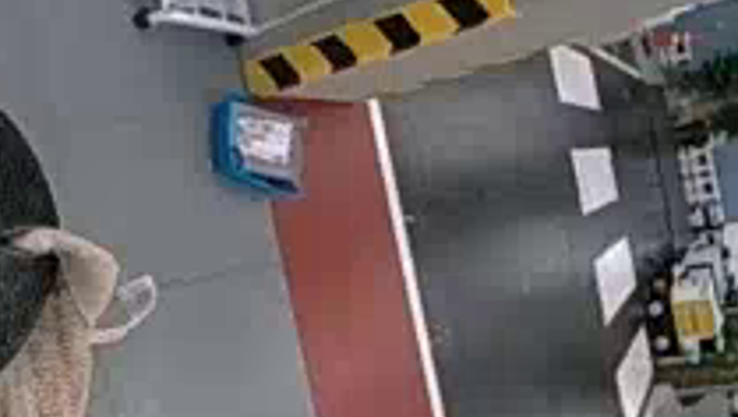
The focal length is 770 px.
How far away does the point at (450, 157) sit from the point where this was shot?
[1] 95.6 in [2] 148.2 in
2

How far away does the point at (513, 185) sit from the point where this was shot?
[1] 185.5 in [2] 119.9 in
1

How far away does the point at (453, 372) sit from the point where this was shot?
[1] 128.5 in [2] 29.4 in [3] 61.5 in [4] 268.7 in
1

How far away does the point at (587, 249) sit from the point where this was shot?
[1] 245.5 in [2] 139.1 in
1

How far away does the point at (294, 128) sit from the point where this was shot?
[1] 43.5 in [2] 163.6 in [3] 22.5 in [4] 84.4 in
4

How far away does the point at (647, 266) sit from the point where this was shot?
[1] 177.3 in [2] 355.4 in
2

